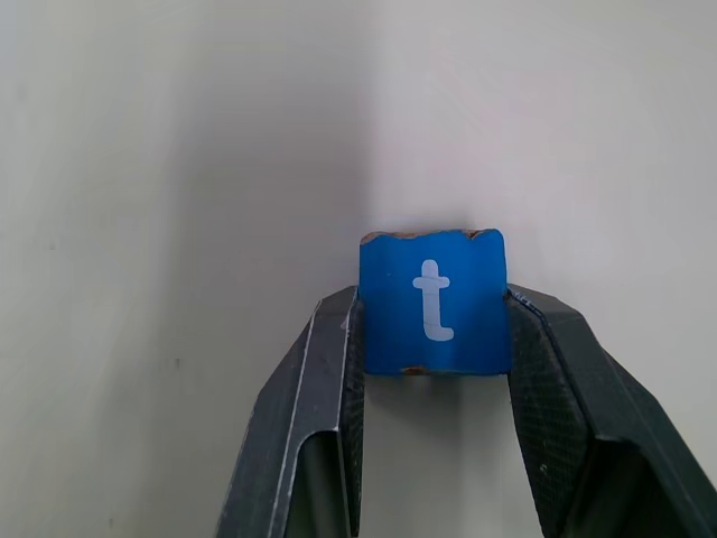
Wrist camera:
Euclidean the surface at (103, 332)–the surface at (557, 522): 4.1 inches.
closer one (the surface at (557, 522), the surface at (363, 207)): The surface at (557, 522).
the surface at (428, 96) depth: 4.8 inches.
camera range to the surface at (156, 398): 4.1 inches.
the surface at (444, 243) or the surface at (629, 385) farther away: The surface at (444, 243).
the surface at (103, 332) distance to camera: 4.3 inches.
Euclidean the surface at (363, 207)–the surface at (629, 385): 2.9 inches.
